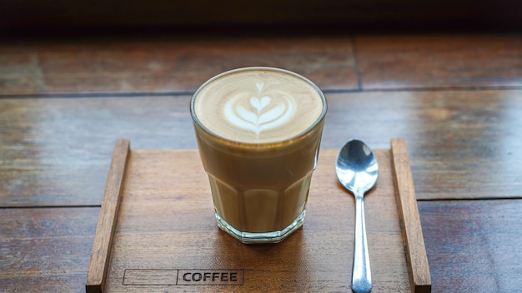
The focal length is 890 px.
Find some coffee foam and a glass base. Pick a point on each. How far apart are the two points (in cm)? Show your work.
Coffee foam: pixel (258, 105), depth: about 56.7 cm
Glass base: pixel (261, 235), depth: about 58.8 cm
Offset in the image plane: about 8.6 cm
Depth offset = 58.8 - 56.7 = 2.1 cm
Distance = sqrt(offset in the image plane^2 + depth offset^2) = sqrt(8.6^2 + 2.1^2) = 8.9 cm
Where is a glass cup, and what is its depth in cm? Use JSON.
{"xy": [258, 149], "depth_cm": 52.1}
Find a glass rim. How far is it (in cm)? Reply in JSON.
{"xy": [257, 68], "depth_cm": 59.4}
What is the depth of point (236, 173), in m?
0.54
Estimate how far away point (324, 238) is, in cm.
58.8
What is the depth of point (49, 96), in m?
0.78
